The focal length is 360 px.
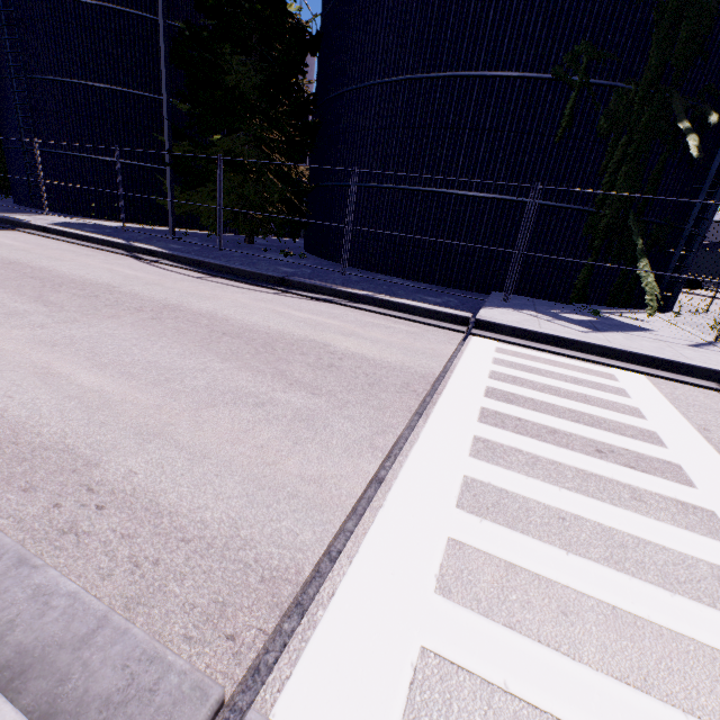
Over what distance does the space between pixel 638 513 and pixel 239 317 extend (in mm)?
5632

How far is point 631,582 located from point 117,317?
6291 mm

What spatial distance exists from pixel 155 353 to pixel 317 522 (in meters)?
3.13

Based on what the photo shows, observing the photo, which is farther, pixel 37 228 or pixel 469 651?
pixel 37 228

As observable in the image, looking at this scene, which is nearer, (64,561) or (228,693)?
(228,693)

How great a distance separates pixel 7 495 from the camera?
2.09 m

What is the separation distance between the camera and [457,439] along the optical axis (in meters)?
3.35

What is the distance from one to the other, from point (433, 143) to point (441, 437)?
11.0 meters

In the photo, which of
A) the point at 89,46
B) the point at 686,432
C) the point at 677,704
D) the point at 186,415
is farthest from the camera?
the point at 89,46

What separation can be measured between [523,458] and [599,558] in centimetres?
102

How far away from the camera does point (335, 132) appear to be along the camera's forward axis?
1388 centimetres

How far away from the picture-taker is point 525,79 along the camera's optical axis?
32.9 feet

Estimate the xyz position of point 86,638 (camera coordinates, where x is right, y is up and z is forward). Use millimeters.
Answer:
(-1083, -1100, 1423)

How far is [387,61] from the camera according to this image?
11.6 meters

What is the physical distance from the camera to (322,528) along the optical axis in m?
2.18

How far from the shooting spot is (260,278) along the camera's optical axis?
9.10 metres

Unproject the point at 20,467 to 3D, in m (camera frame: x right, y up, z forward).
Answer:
(-2.17, -0.69, 2.30)

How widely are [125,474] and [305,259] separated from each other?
42.9 feet

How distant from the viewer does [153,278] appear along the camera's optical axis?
8.00 meters

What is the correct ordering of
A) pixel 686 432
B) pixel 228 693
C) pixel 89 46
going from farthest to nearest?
pixel 89 46
pixel 686 432
pixel 228 693

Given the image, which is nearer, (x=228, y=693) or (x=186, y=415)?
(x=228, y=693)

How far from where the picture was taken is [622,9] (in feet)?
30.3

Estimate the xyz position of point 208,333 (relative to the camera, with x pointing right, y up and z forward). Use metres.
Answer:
(-2.15, 0.38, 5.12)
